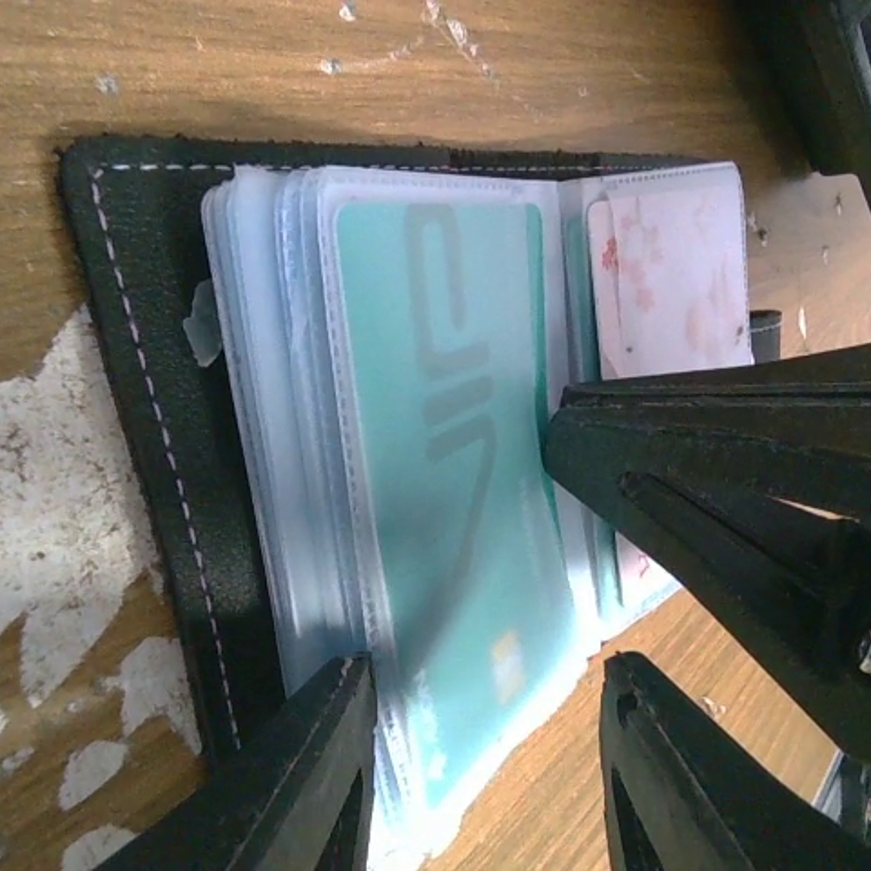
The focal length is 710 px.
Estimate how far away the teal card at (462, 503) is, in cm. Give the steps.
Actual span ≈ 8.5 cm
Endpoints: (436, 204), (485, 753)
Span in the image = √((485 - 436)² + (753 - 204)²) = 551 px
Depth = focal length × actual span / span in the image = 710 × 8.5 / 551 = 11.0 cm
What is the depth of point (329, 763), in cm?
7.5
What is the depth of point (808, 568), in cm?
13.1
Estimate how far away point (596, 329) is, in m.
0.137
